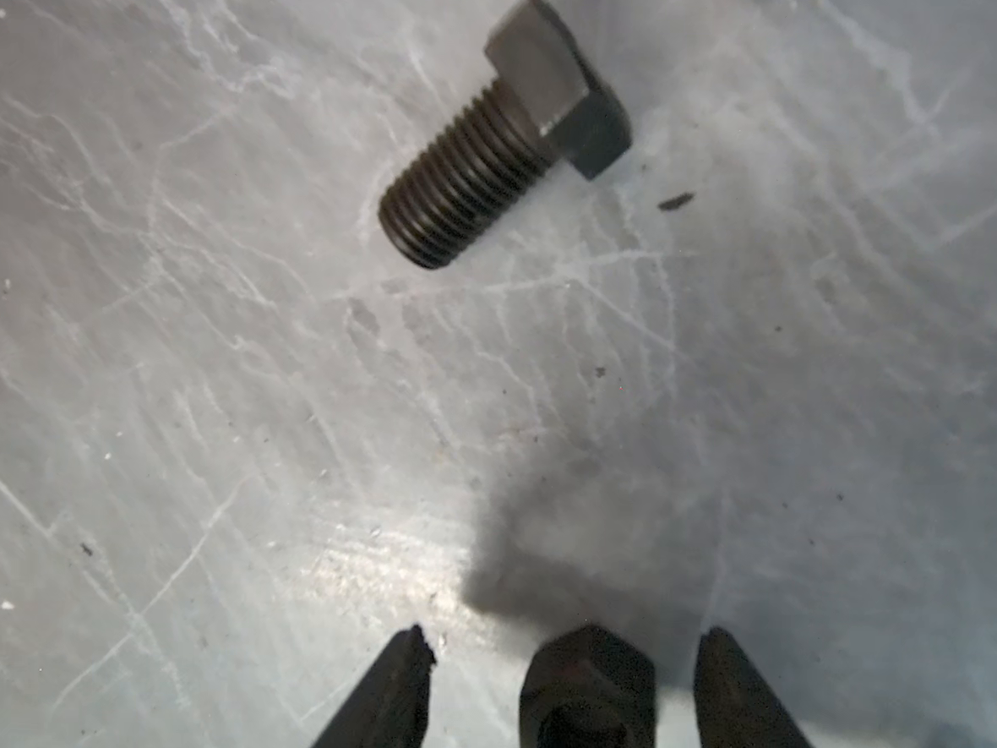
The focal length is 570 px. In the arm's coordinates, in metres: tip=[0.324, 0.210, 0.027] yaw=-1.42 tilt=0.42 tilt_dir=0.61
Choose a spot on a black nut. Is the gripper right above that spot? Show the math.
Black nut: at (587, 707)
Spot straight below the gripper: (564, 630)
Gap right in the image ≈ 0.005 m
Gap up in the image ≈ -0.010 m
Image right, in the arm's axes = (cos(yaw), sin(yaw)) = (cos(-1.42), sin(-1.42)) = (0.150, -0.989)
Image up, in the arm's axes = (-sin(yaw), cos(yaw)) = (0.989, 0.150)
Move = gap right × image right + gap up × image up = 0.005 × (0.150, -0.989) + (-0.010) × (0.989, 0.150) = (-0.009, -0.006) m
Target = tip + move = (0.324, 0.210) + (-0.009, -0.006) = (0.315, 0.204) m
Distance to move = √((-0.009)² + (-0.006)²) = 0.011 m
Lined up (within 0.02 m)? 0.011 < 0.02, so yes
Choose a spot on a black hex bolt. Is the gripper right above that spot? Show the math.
Black hex bolt: at (547, 112)
Spot straight below the gripper: (564, 630)
Gap right in the image ≈ 0.001 m
Gap up in the image ≈ 0.081 m
Image right, in the arm's axes = (cos(yaw), sin(yaw)) = (cos(-1.42), sin(-1.42)) = (0.150, -0.989)
Image up, in the arm's axes = (-sin(yaw), cos(yaw)) = (0.989, 0.150)
Move = gap right × image right + gap up × image up = 0.001 × (0.150, -0.989) + 0.081 × (0.989, 0.150) = (0.080, 0.011) m
Target = tip + move = (0.324, 0.210) + (0.080, 0.011) = (0.404, 0.221) m
Distance to move = √(0.080² + 0.011²) = 0.081 m
Lined up (within 0.02 m)? 0.081 ≥ 0.02, so no
